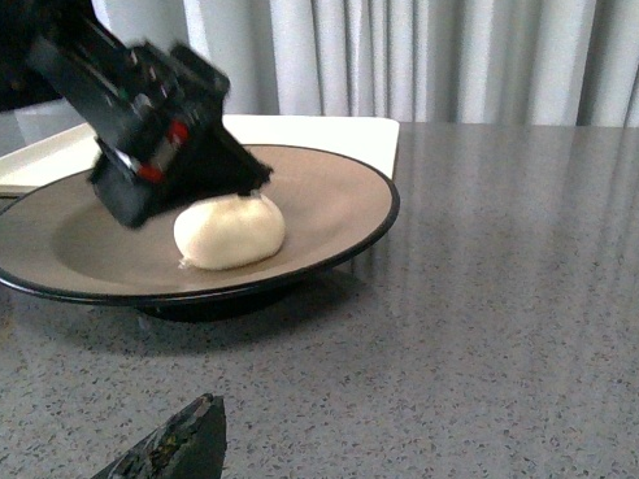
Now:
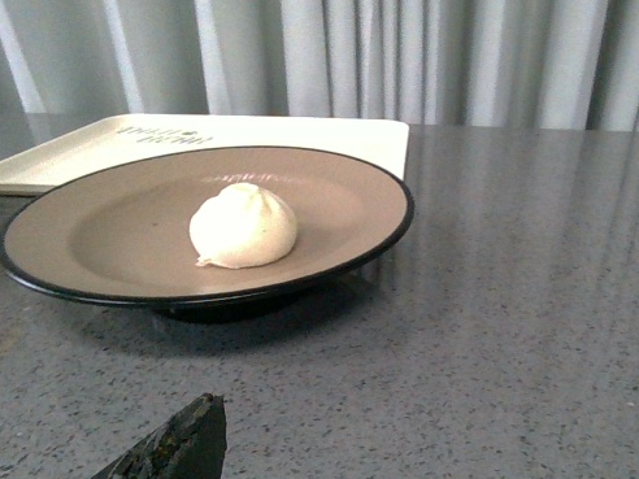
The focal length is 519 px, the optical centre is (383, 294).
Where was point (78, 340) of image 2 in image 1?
[62, 340]
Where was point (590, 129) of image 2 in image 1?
[581, 125]
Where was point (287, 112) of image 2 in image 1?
[278, 111]
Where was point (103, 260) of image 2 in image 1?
[88, 259]
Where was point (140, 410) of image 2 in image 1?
[123, 409]
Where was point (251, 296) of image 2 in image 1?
[233, 293]
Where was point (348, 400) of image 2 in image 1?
[332, 396]
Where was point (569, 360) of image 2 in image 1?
[554, 354]
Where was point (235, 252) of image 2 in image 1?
[219, 252]
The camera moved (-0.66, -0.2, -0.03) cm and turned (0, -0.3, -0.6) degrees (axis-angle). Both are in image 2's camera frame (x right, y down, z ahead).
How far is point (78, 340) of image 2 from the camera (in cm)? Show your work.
Same point in image 1: (62, 340)
Lens distortion: small
With the camera's turn undone = (62, 340) rotated by (0, 0.3, 0.6) degrees = (65, 337)
Disparity in x = 65 - 78 = -13 px
Pixels from centre = 65 - 383 = -318 px
Depth = (focal length * move right - pixels from centre * move ahead) / disparity = (519 * (-0.66) - (-318) * (-0.03)) / (-13) = (-342.54 - 9.54) / (-13) = -352.08 / (-13) = 27.1 cm
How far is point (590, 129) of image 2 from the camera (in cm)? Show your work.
Same point in image 1: (581, 125)
Lens distortion: small
With the camera's turn undone = (581, 125) rotated by (0, 0.3, 0.6) degrees = (586, 127)
Disparity in x = 586 - 590 = -4 px, too small to triangulate
Depth ≈ 70.8 cm
